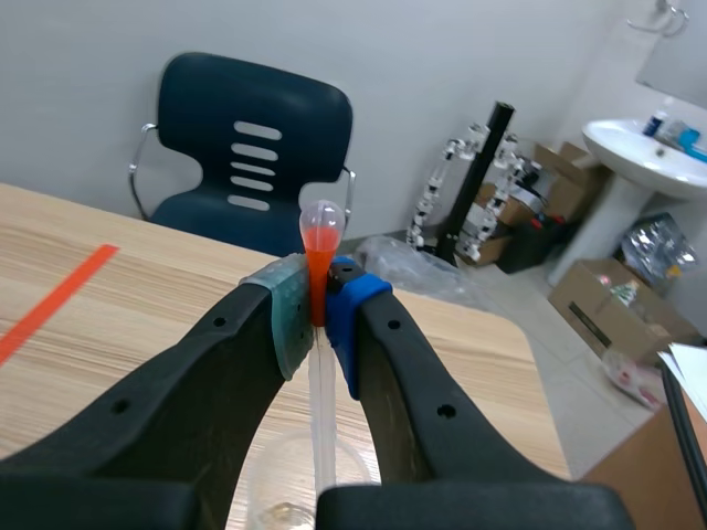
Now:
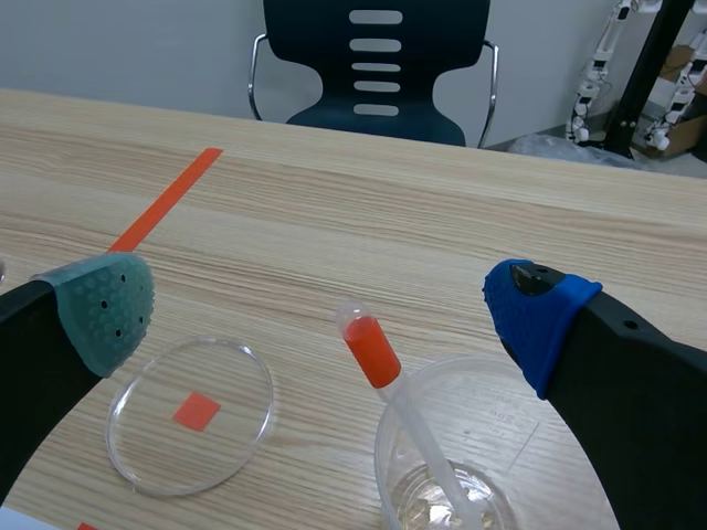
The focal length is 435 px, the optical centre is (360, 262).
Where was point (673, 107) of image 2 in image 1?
[482, 229]
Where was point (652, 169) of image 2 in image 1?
[468, 274]
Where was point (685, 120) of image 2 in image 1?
[492, 239]
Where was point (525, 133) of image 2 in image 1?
[375, 232]
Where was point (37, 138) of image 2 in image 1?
out of view
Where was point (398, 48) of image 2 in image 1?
[274, 158]
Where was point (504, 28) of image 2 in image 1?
[362, 149]
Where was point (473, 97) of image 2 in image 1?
[333, 201]
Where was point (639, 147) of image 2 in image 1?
[460, 254]
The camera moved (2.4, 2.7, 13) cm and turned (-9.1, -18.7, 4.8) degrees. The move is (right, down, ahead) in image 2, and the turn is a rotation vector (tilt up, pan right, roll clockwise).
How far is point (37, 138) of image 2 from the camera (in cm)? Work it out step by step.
Same point in image 1: out of view, so can't triangulate
Depth by eye ≈ 46.1 cm
